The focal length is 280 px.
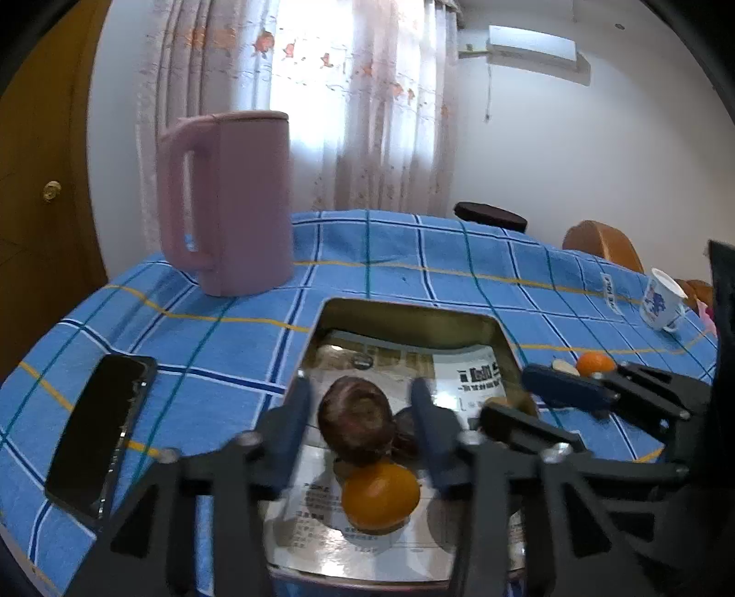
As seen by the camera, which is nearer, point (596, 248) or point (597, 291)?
point (597, 291)

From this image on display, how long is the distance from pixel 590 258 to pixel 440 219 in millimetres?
321

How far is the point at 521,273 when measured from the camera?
1.269ft

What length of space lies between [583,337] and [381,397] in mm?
323

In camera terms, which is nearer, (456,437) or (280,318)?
(456,437)

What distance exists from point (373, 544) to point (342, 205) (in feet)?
4.642

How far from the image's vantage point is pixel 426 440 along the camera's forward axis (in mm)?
82

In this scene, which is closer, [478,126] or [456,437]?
[456,437]

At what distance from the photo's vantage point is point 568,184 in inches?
67.73

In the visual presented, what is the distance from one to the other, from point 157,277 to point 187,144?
176 millimetres

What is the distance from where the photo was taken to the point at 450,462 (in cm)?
7.0

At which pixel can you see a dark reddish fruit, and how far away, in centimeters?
(356, 425), 10.2 centimeters

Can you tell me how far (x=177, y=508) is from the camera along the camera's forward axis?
0.155ft

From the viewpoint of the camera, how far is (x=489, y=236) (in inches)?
16.12

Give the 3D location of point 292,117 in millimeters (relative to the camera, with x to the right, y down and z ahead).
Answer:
(-270, -791, 906)

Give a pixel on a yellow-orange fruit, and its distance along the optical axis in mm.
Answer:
(380, 496), 108 mm

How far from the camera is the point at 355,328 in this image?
0.804 ft

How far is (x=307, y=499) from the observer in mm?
129

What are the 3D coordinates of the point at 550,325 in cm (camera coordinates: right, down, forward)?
(24.0, 1.5, 29.5)
